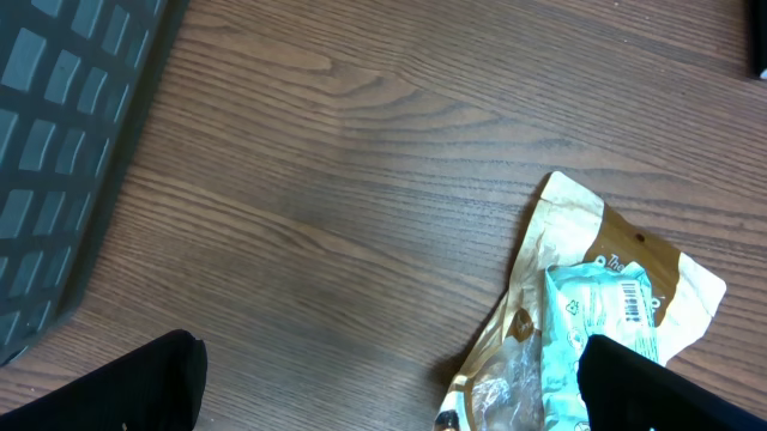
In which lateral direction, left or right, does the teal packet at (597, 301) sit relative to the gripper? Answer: Right
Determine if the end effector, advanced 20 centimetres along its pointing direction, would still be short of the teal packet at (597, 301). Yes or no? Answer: No
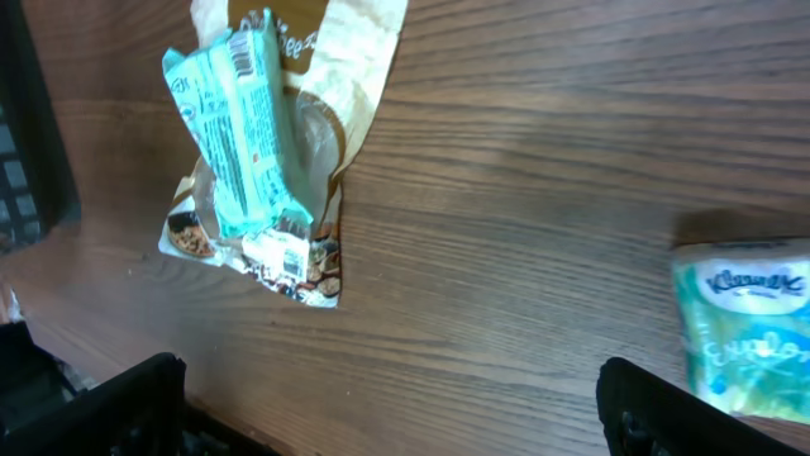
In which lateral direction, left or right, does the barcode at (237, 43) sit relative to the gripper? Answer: Left
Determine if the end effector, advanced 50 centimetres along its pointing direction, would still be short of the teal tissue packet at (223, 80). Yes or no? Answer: No
